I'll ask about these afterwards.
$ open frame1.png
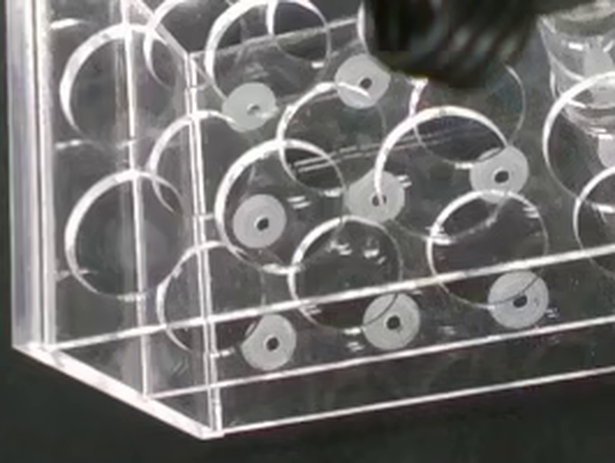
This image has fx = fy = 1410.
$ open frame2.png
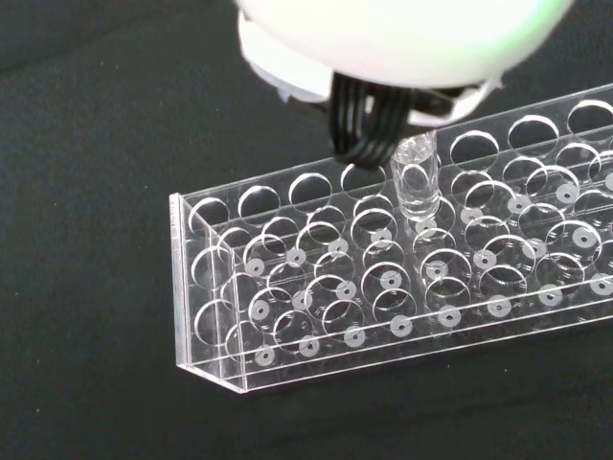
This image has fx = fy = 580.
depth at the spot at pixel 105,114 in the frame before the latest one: 232 millimeters
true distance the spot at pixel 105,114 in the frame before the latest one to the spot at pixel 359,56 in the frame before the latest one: 60 millimeters
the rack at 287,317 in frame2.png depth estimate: 301 millimeters
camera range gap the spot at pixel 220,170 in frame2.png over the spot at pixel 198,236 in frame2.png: 83 millimeters
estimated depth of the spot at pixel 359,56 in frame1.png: 271 millimeters
